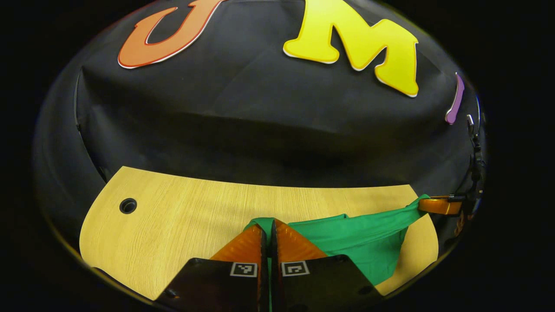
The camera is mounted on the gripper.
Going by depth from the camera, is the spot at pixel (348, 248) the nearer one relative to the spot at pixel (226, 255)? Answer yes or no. No.
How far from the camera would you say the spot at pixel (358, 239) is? Approx. 18.6 cm.
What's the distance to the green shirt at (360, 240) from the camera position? Approx. 18.2 cm.
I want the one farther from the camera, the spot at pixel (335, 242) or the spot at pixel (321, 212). The spot at pixel (321, 212).
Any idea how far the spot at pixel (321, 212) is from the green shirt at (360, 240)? Approx. 11.1 cm.
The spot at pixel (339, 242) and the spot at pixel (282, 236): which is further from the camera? The spot at pixel (339, 242).
